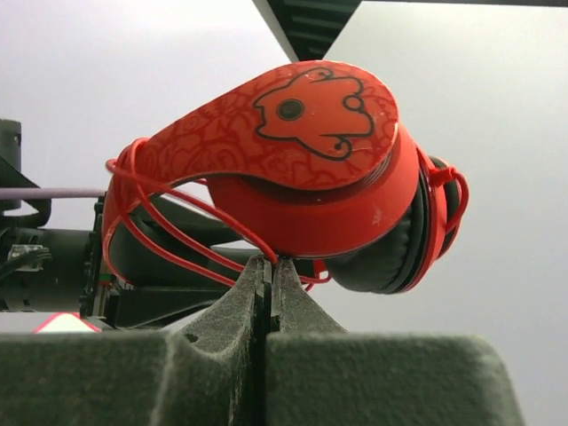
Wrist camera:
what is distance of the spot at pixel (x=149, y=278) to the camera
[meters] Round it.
0.23 meters
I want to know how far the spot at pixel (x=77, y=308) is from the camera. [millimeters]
251 millimeters
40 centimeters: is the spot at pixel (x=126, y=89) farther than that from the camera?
yes
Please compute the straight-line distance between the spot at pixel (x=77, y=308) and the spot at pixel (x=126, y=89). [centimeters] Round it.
55 centimeters
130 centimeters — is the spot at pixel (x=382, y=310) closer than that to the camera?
yes
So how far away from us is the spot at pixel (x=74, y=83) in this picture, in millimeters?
637 millimeters
